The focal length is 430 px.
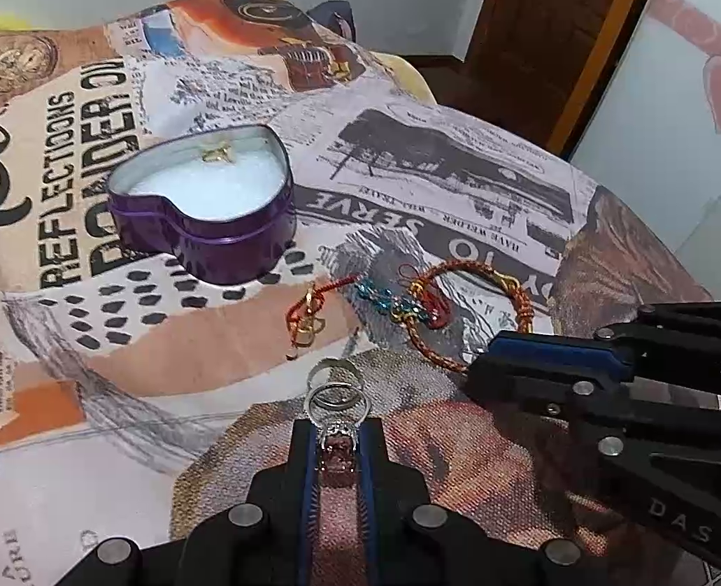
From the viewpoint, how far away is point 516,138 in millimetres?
347

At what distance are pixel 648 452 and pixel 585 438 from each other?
2.1 centimetres

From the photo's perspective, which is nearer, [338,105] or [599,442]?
[599,442]

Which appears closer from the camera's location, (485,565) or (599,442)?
(485,565)

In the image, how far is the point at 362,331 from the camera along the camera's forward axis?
185 millimetres

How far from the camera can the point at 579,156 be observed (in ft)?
3.762

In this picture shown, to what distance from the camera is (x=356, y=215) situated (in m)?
0.231

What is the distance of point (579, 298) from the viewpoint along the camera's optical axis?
0.683 feet

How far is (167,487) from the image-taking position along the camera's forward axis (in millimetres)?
111

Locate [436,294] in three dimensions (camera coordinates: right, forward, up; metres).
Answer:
(0.036, 0.201, -0.001)

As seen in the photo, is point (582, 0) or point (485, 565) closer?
point (485, 565)

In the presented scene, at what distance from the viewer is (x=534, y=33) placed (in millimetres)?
1592

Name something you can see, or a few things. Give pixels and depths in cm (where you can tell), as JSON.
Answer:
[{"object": "purple heart-shaped tin", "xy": [210, 210]}, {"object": "stone", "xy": [339, 456], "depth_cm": 12.0}]

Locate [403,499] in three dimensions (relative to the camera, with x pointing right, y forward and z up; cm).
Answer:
(1.0, 8.7, -4.5)

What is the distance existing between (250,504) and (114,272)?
160 millimetres

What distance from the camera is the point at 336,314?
0.616 feet

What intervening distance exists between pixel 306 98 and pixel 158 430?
29.6 cm

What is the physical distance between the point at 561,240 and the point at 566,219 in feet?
0.098
